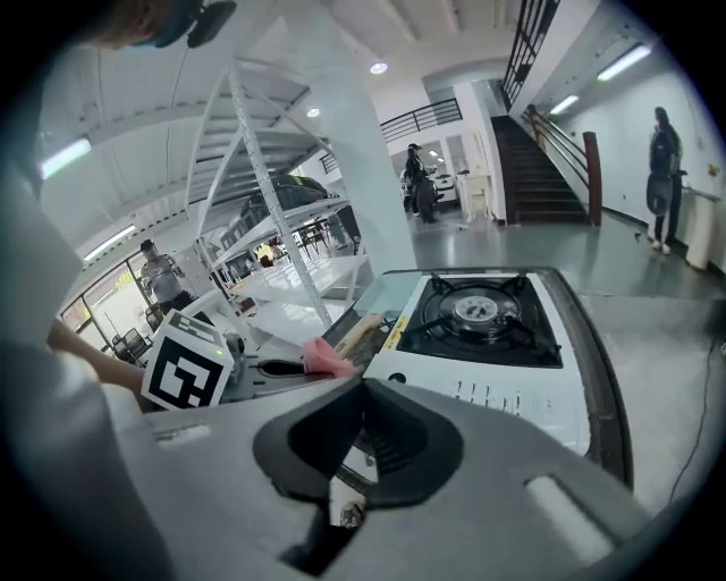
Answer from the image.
* **the spot at (480,196) observed depth:** 99.2 inches
* **the spot at (490,311) observed depth:** 9.4 inches
* **the stove at (487,330) observed depth:** 8.1 inches
* **the spot at (264,358) observed depth:** 7.7 inches
